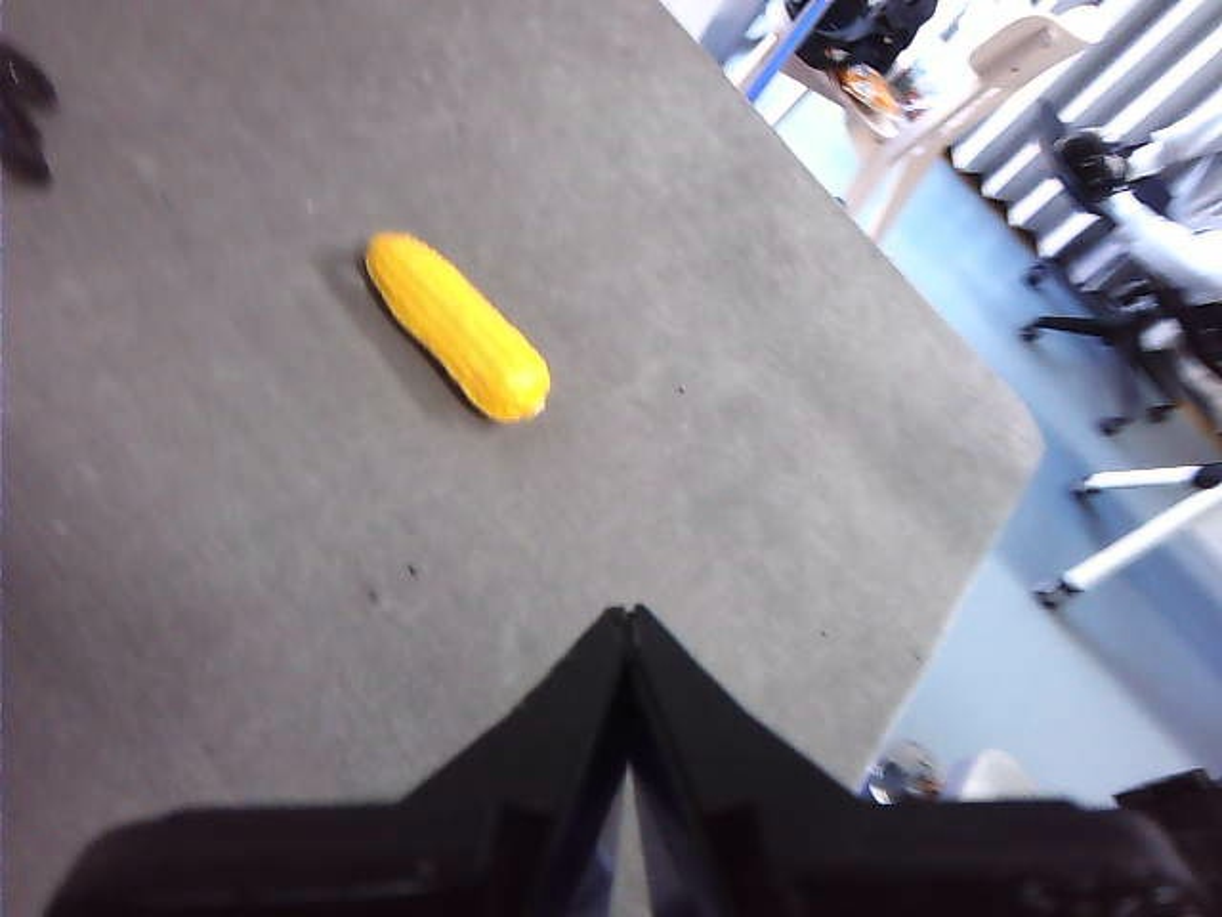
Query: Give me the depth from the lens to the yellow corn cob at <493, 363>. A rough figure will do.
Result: 0.47 m
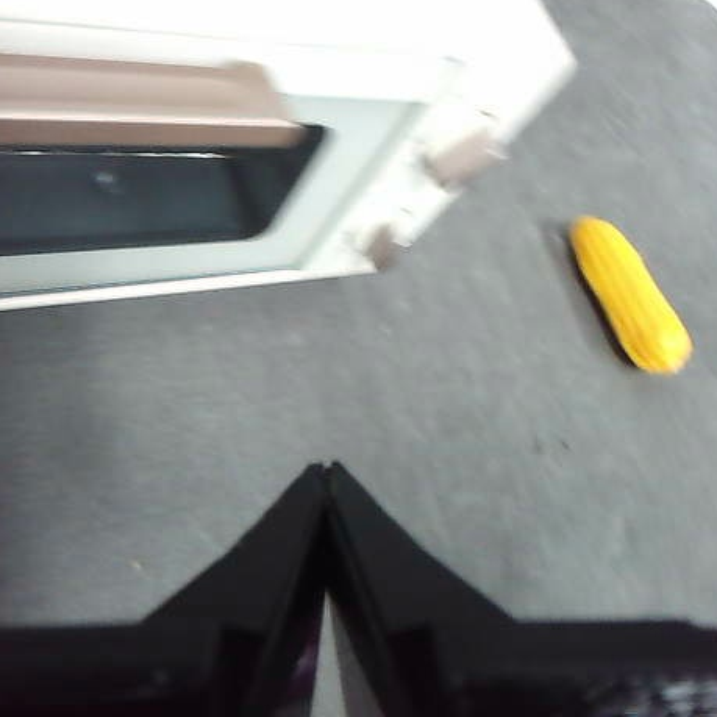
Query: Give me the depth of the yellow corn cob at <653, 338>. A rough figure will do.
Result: 0.52 m
